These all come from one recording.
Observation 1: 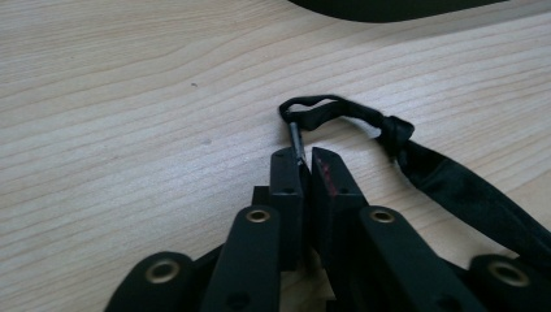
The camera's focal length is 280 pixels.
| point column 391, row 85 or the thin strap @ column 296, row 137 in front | the thin strap @ column 296, row 137 |
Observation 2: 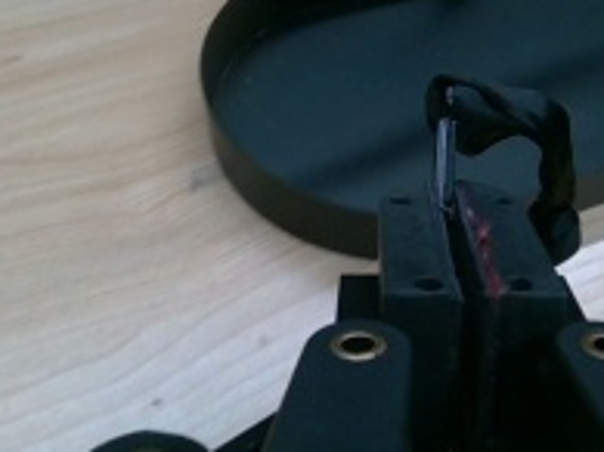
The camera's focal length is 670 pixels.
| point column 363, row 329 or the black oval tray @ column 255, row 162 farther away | the black oval tray @ column 255, row 162 |
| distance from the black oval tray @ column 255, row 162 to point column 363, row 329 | 0.166 metres |
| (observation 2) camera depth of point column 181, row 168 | 0.273 metres |
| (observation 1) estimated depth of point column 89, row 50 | 0.138 metres |
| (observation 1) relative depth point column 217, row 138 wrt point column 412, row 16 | -0.030 metres |
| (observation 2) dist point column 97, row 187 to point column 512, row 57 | 0.192 metres |
